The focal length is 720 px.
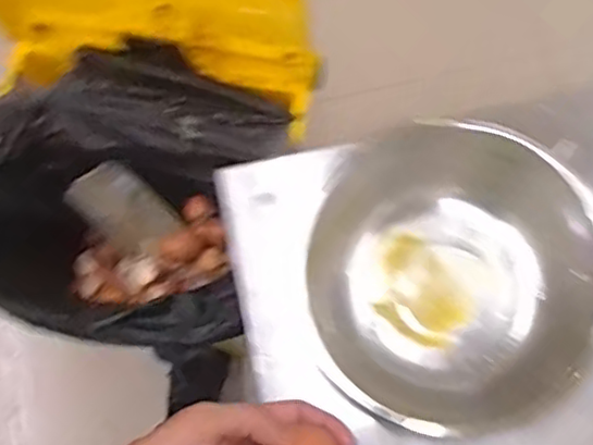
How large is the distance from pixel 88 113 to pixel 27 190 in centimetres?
12.9

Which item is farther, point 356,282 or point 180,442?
point 356,282

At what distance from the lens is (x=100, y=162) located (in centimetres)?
101.2

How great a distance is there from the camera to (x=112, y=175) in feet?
3.387

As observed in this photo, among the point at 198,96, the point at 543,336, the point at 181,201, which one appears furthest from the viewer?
the point at 181,201

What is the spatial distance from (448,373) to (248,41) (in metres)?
0.535

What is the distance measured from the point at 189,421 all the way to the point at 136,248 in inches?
27.98

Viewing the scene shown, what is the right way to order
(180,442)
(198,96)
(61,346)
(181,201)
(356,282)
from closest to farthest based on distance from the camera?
(180,442)
(356,282)
(61,346)
(198,96)
(181,201)

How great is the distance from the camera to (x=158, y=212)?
108.4 centimetres

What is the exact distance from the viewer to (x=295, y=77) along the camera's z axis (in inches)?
36.23

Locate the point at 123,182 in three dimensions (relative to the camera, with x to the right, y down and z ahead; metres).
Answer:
(-0.245, -0.057, 1.043)

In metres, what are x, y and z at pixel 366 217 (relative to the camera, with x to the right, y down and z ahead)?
(0.052, -0.004, 0.532)

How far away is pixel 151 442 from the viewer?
39.8 cm

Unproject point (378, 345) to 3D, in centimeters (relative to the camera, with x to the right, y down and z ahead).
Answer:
(6.1, 9.1, 52.8)

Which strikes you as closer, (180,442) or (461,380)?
(180,442)

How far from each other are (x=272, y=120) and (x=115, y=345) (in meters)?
0.335

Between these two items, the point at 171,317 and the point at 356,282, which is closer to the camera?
the point at 356,282

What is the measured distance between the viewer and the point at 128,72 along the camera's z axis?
0.936m

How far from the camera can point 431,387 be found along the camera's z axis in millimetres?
519

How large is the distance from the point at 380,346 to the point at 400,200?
109 mm

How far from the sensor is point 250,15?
2.877ft

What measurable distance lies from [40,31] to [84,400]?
474 mm

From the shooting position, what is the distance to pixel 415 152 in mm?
513
